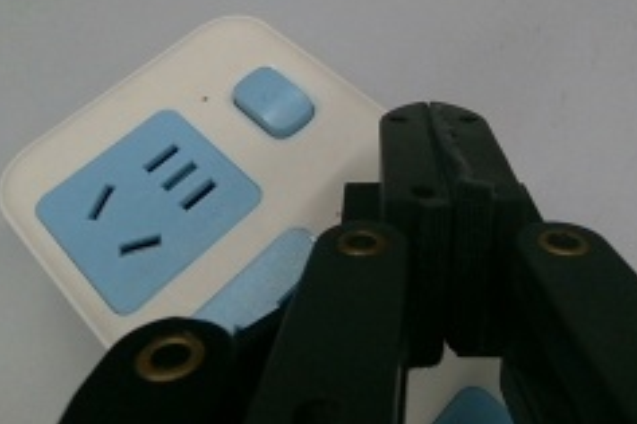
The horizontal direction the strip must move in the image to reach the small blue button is right.
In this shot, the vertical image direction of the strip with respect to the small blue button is down.
